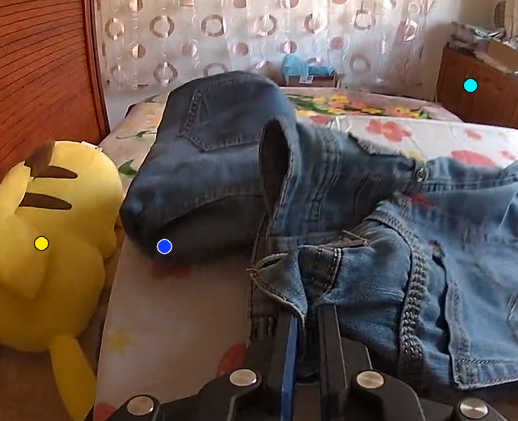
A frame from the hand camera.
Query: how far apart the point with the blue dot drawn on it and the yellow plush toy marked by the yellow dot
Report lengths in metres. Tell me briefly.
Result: Somewhere around 0.271 metres.
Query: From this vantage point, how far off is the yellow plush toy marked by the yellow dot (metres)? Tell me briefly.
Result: About 0.375 metres from the camera.
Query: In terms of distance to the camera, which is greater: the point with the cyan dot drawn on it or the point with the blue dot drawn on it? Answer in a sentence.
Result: The farther one is the point with the cyan dot drawn on it.
